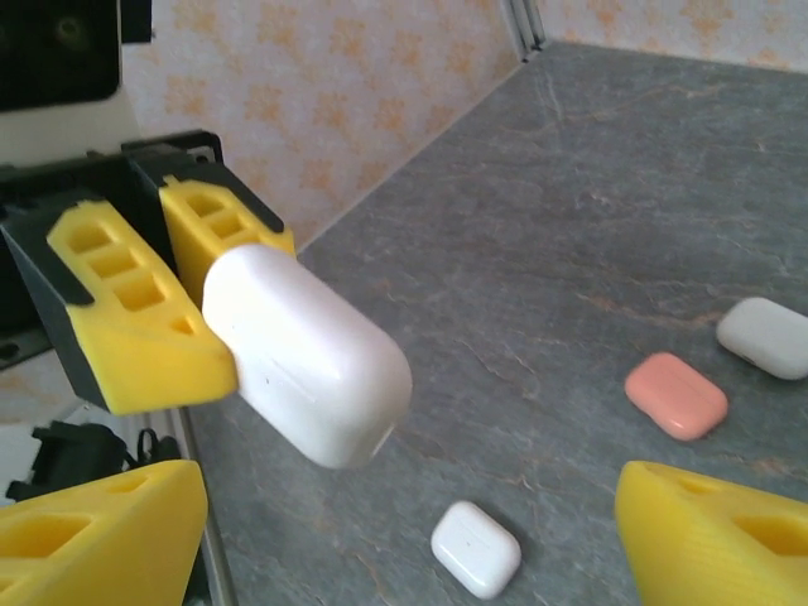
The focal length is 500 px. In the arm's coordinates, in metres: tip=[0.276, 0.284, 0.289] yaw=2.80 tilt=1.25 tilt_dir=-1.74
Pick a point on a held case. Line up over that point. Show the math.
Held case: pixel (307, 354)
Where the gripper would land: below the image
Gap right in the image: about -0.020 m
Gap up in the image: about 0.029 m
Image right, in the arm's axes = (cos(yaw), sin(yaw)) = (cos(2.80), sin(2.80)) = (-0.942, 0.335)
Image up, in the arm's axes = (-sin(yaw), cos(yaw)) = (-0.335, -0.942)
Move = gap right * image right + gap up * image up = -0.020 * (-0.942, 0.335) + 0.029 * (-0.335, -0.942) = (0.009, -0.034) m
Goal = tip + move = (0.276, 0.284) + (0.009, -0.034) = (0.285, 0.250) m
Length of the move = sqrt(0.009^2 + (-0.034)^2) = 0.035 m
Lined up before moving (within 0.02 m)? 0.035 >= 0.02, so no
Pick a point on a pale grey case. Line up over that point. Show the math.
Pale grey case: pixel (765, 337)
Where the gripper would land: below the image
Gap right in the image: about 0.139 m
Gap up in the image: about 0.164 m
Image right, in the arm's axes = (cos(yaw), sin(yaw)) = (cos(2.80), sin(2.80)) = (-0.942, 0.335)
Image up, in the arm's axes = (-sin(yaw), cos(yaw)) = (-0.335, -0.942)
Move = gap right * image right + gap up * image up = 0.139 * (-0.942, 0.335) + 0.164 * (-0.335, -0.942) = (-0.186, -0.108) m
Goal = tip + move = (0.276, 0.284) + (-0.186, -0.108) = (0.090, 0.176) m
Length of the move = sqrt((-0.186)^2 + (-0.108)^2) = 0.215 m
Lined up before moving (within 0.02 m)? 0.215 >= 0.02, so no
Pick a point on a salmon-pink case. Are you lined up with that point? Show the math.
Salmon-pink case: pixel (677, 395)
Where the gripper would land: below the image
Gap right in the image: about 0.075 m
Gap up in the image: about 0.137 m
Image right, in the arm's axes = (cos(yaw), sin(yaw)) = (cos(2.80), sin(2.80)) = (-0.942, 0.335)
Image up, in the arm's axes = (-sin(yaw), cos(yaw)) = (-0.335, -0.942)
Move = gap right * image right + gap up * image up = 0.075 * (-0.942, 0.335) + 0.137 * (-0.335, -0.942) = (-0.117, -0.104) m
Goal = tip + move = (0.276, 0.284) + (-0.117, -0.104) = (0.159, 0.180) m
Length of the move = sqrt((-0.117)^2 + (-0.104)^2) = 0.157 m
Lined up (within 0.02 m)? 0.157 >= 0.02, so no
